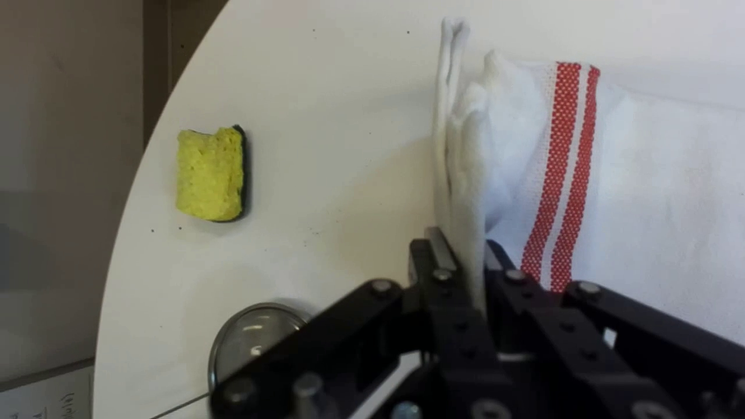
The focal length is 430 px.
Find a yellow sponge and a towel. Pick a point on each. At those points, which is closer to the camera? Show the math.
Yellow sponge: pixel (210, 188), depth ≈ 31.3 cm
Towel: pixel (591, 172), depth ≈ 19.4 cm
Depths: 19.4 < 31.3
Answer: towel
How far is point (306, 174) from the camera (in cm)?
30.4
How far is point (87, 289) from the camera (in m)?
1.20
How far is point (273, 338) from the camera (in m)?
0.27
